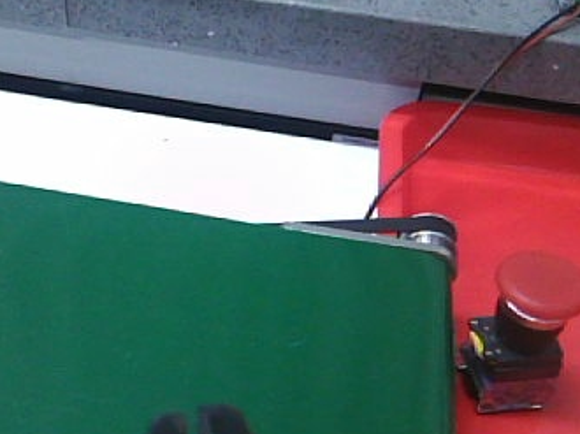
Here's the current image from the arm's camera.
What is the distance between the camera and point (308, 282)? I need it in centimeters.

Around 37.5 centimeters.

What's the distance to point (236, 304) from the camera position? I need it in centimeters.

About 36.0 centimeters.

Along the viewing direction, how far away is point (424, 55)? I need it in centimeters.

Roughly 51.2 centimeters from the viewpoint.

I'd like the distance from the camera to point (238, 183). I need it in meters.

Estimated at 0.526 meters.

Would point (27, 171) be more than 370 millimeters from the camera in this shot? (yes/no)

Yes

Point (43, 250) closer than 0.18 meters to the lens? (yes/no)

No

